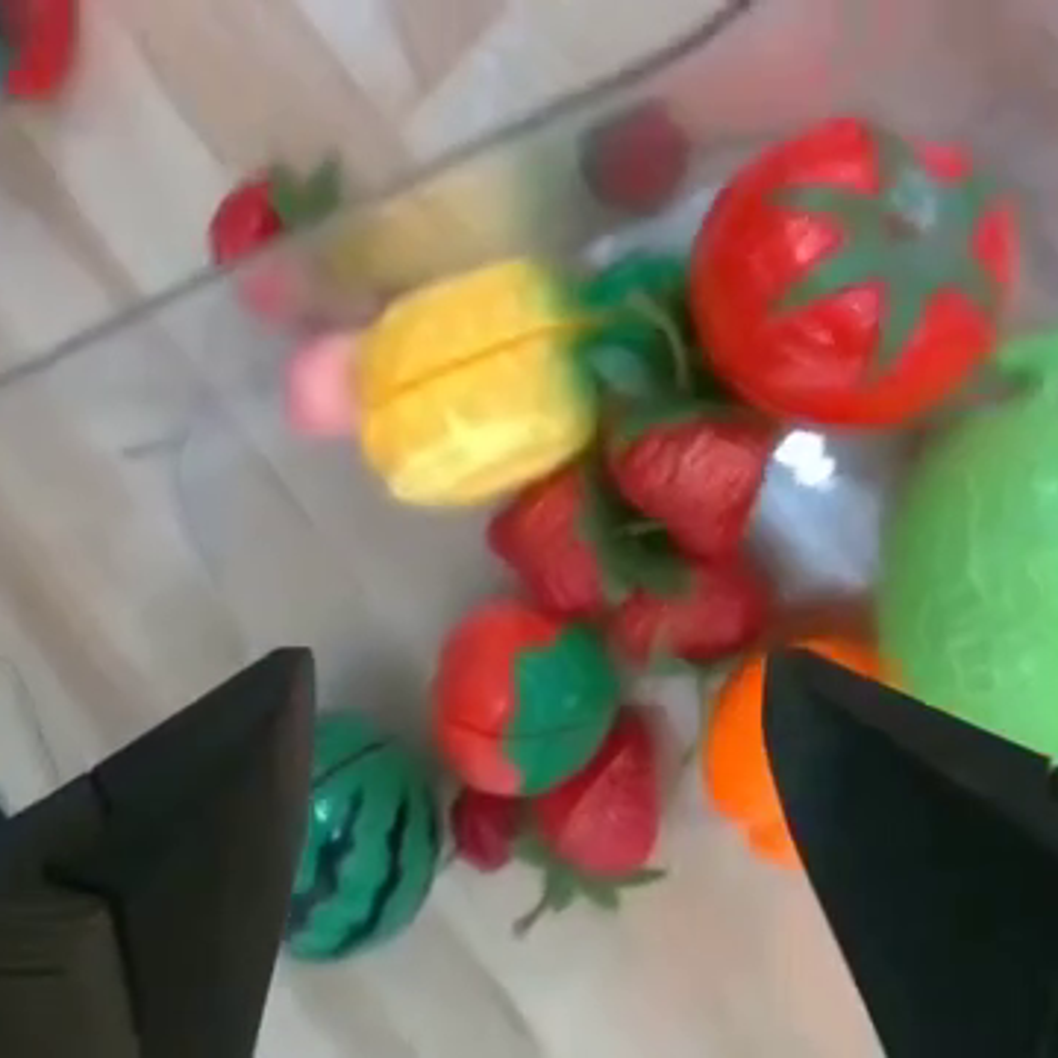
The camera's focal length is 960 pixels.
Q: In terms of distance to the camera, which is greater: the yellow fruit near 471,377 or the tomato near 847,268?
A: yellow fruit
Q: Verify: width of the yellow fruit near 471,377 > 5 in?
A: No
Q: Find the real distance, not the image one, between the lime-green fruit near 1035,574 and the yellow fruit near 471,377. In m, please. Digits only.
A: 0.109
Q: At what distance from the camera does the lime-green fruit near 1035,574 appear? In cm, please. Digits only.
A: 16.1
